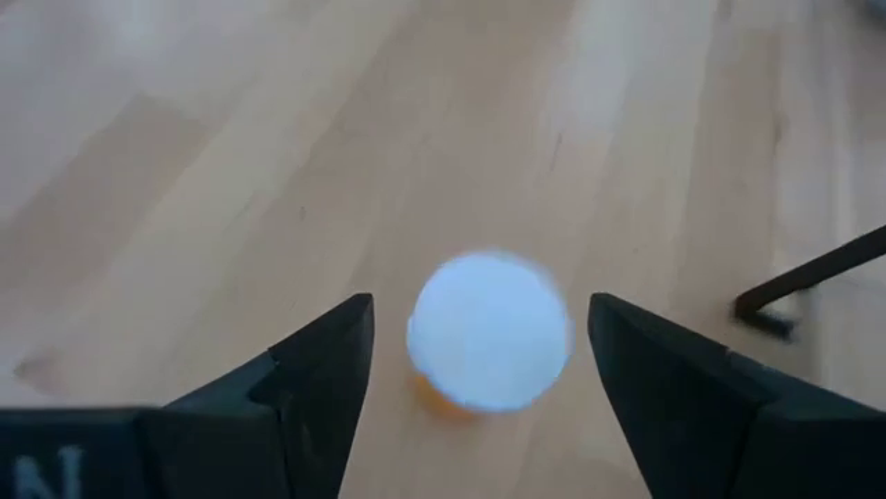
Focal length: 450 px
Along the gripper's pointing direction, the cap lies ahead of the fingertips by 0.012 meters.
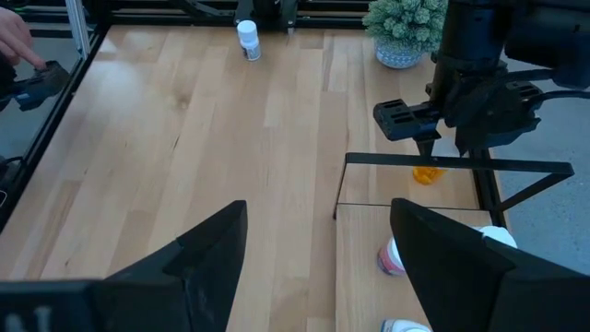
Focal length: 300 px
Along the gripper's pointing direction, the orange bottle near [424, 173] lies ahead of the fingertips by 0.315 meters.
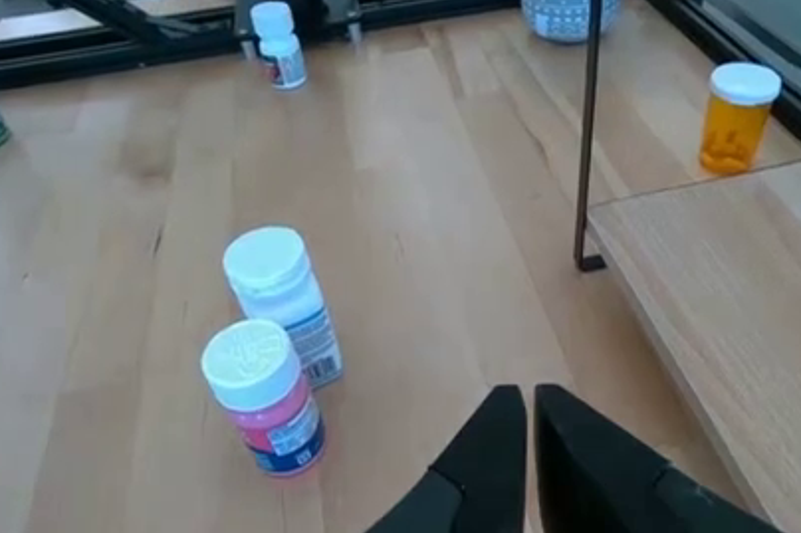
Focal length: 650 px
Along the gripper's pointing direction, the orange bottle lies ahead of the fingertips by 0.351 meters.
